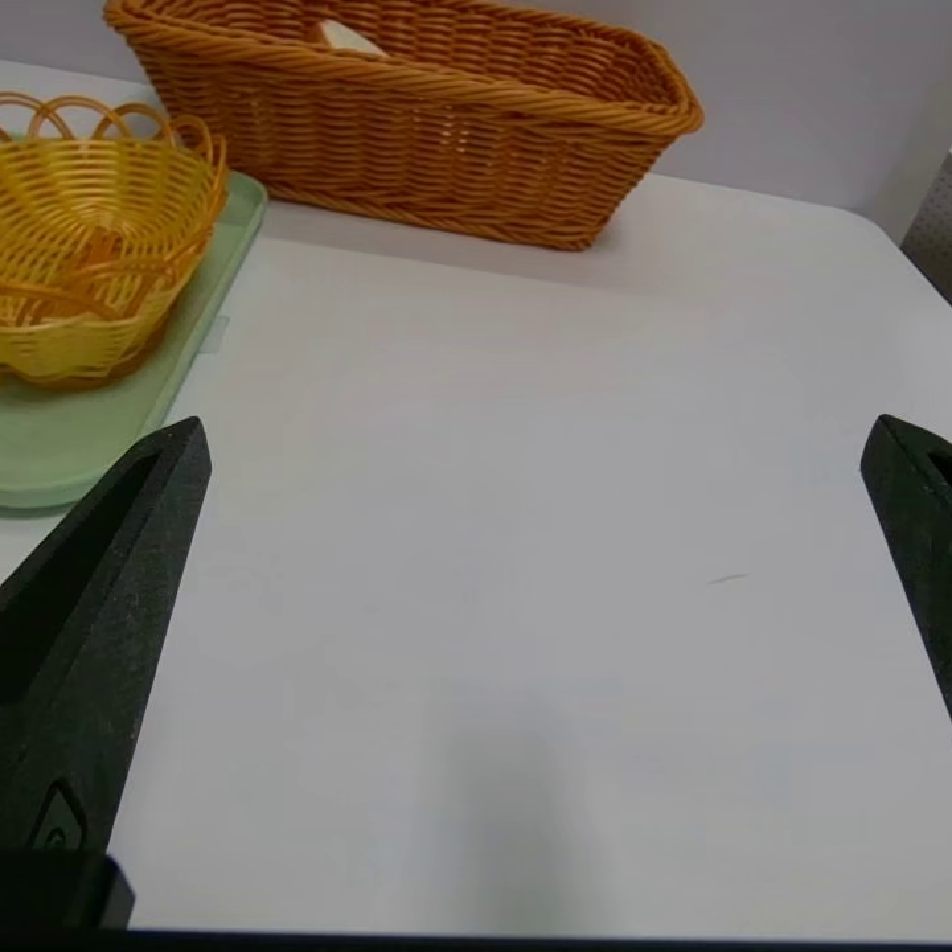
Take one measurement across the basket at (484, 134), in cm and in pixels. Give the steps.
Physical size ≈ 25.1 cm
Opposite edges: (137, 57), (662, 150)
Size in the image = √((662 - 137)² + (150 - 57)²) = 533 px
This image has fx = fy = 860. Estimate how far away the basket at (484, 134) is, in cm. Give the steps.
Depth = focal length · physical size / size in the image = 860 · 25.1 / 533 = 40.5 cm
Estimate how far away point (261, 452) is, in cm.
29.5
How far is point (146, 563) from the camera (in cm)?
9.5
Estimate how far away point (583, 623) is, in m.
0.26
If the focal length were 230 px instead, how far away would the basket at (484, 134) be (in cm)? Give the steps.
Depth = focal length · physical size / size in the image = 230 · 25.1 / 533 = 10.8 cm
